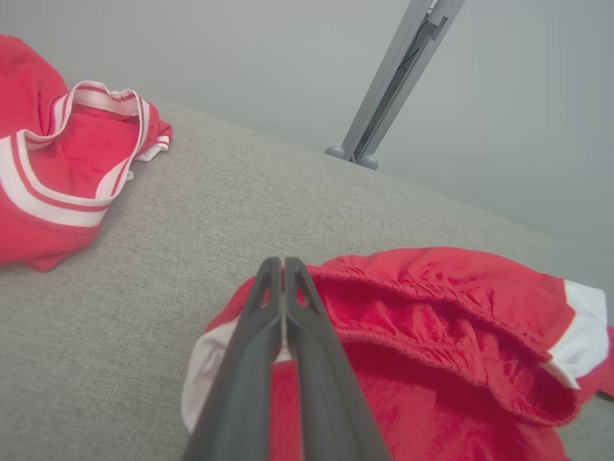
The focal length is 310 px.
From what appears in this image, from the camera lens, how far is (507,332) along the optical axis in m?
0.173

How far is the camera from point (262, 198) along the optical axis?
261mm

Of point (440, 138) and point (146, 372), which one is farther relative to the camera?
point (440, 138)

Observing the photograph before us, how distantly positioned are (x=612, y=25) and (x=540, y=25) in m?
0.105

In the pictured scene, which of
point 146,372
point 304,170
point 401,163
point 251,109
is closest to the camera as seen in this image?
point 146,372

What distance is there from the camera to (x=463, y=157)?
64.0 centimetres

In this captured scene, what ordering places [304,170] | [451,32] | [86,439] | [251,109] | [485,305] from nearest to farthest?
[86,439] < [485,305] < [304,170] < [451,32] < [251,109]

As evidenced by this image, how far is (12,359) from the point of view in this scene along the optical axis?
0.426 feet

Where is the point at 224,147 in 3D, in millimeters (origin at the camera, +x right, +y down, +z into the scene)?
(-80, -80, 303)

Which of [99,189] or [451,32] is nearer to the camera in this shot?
[99,189]

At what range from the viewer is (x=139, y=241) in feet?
0.632

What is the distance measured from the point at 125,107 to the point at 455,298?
277mm

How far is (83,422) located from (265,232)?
151mm

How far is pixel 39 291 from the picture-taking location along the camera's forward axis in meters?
0.153

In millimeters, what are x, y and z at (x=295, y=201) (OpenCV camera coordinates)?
(-10, -25, 273)

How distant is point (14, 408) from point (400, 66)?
618mm

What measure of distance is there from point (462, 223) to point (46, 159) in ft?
1.242

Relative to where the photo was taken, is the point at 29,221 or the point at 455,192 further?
the point at 455,192

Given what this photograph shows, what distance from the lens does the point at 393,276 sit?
17.9cm

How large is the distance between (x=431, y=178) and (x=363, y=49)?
297 millimetres

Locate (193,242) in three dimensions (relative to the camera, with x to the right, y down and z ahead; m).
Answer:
(-0.076, 0.008, 0.205)

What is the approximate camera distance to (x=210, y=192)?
246 millimetres

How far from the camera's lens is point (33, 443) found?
0.114 m
